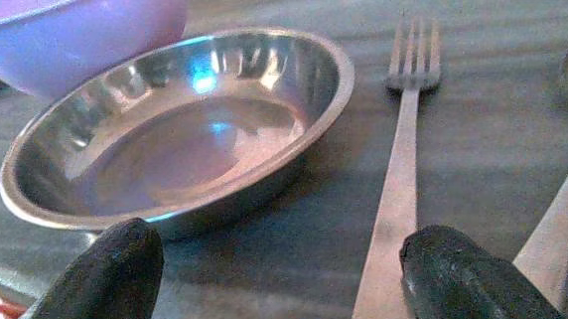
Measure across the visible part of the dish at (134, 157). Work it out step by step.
True size: about 13.3 cm
Opposite edges: (7, 207), (355, 71)
Size in pixels = sqrt((355 - 7)^2 + (207 - 71)^2) = 374 px
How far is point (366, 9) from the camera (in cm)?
26.4
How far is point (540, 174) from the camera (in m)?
0.129
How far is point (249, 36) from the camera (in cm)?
20.3
